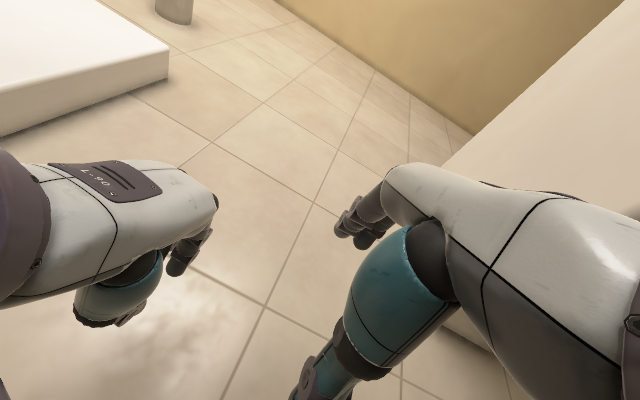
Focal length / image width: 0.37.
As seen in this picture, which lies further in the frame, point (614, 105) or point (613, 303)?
point (614, 105)

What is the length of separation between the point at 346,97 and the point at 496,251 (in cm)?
127.1

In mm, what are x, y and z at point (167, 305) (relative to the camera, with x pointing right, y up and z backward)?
(-235, -162, -390)

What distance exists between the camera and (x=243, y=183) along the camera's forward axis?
607mm

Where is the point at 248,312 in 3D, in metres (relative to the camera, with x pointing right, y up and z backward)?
(-0.123, -0.194, -0.436)

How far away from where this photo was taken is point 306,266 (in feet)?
1.788

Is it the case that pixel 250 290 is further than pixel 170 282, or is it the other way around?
pixel 250 290

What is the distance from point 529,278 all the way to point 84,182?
16.5 centimetres

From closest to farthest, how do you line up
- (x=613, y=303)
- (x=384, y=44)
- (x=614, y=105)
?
(x=613, y=303)
(x=614, y=105)
(x=384, y=44)

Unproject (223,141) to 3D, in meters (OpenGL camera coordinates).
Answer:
(-0.253, 0.153, -0.664)

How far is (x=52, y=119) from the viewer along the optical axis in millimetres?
490

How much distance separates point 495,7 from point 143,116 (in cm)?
185.6

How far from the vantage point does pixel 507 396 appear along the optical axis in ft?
1.883

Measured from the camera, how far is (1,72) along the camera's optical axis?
1.324 ft

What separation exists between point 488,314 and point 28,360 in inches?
18.71

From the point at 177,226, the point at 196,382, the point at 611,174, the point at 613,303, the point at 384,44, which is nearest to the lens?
the point at 613,303

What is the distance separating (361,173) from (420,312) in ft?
2.624

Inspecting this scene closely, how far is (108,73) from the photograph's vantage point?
21.24 inches

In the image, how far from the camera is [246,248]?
1.665 ft

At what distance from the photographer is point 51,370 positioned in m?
0.299

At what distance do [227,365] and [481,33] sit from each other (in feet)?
6.590

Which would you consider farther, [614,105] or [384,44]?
[384,44]

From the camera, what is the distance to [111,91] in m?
0.570
